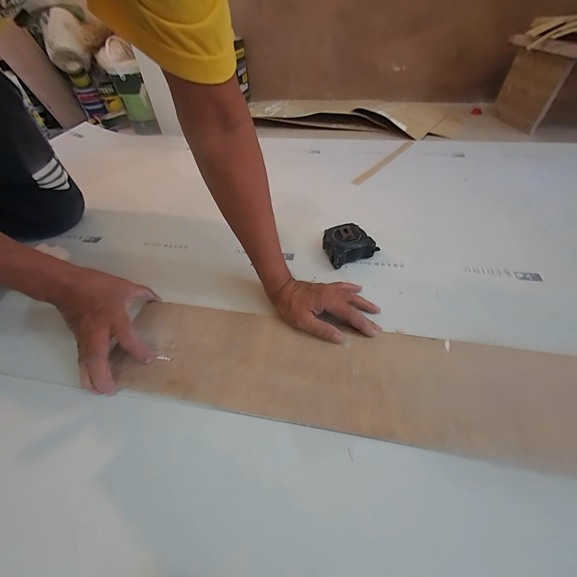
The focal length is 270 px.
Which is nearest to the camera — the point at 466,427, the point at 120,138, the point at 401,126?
the point at 466,427

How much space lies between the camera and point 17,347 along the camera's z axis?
399 mm

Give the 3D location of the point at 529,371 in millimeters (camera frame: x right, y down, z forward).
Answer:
(305, 105, 339)

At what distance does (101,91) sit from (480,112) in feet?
5.22

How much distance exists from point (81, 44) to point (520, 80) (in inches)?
64.57

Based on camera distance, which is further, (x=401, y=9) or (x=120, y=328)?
(x=401, y=9)

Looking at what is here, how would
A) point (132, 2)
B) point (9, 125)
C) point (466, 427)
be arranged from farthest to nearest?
point (9, 125)
point (466, 427)
point (132, 2)

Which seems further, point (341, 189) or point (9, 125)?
point (341, 189)

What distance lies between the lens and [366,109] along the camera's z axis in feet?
3.16

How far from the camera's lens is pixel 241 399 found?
32.6 centimetres

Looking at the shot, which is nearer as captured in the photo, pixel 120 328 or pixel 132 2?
pixel 132 2

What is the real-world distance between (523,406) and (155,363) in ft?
1.50

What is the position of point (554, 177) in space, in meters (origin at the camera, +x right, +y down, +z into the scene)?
(0.728, -0.305, 0.731)

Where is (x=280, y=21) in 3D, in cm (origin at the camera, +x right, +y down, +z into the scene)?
(-3.3, -110.2, 110.4)

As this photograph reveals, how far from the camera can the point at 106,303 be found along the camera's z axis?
1.165 ft

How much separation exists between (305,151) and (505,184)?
0.58 meters

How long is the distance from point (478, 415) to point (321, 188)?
0.74 meters

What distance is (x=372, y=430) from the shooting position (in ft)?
0.98

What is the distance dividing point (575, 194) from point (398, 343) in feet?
2.51

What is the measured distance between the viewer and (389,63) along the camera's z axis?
1174 millimetres

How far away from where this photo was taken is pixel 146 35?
22.7cm

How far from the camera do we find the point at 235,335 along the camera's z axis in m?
0.39

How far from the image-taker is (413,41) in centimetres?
111.9
